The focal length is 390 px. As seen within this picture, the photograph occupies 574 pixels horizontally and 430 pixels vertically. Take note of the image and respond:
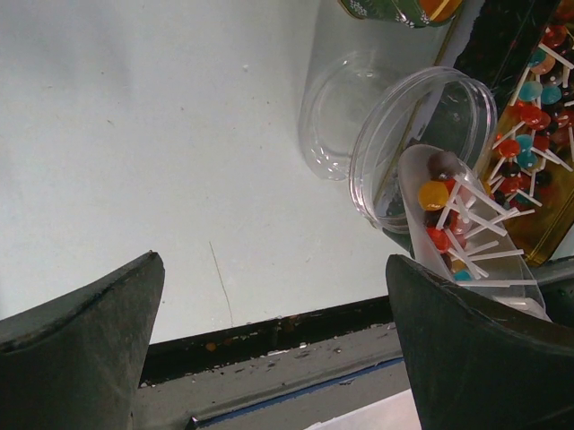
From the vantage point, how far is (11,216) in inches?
6.64

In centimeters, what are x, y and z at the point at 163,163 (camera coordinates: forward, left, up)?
(19.0, 6.1, 2.6)

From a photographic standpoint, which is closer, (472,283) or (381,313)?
(472,283)

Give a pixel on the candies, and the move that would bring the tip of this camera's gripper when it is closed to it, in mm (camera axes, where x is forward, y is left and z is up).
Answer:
(545, 98), offset (142, -200, 105)

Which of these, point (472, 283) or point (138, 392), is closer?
point (472, 283)

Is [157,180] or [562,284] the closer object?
[157,180]

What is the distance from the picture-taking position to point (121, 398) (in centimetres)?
10.8

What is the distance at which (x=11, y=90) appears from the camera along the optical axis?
0.148m

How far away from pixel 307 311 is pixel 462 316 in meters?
0.220

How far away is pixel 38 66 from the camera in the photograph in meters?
0.148

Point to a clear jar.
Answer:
[420, 134]

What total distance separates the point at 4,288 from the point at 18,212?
0.042 meters

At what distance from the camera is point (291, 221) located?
24.9cm

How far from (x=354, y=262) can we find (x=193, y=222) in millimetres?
138

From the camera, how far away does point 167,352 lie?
0.260 meters

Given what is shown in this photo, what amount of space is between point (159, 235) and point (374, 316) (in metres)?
0.224

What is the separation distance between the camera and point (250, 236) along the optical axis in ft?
0.783

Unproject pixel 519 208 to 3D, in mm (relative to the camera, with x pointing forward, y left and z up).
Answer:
(345, -206, 6)

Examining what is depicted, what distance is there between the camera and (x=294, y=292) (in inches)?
11.11
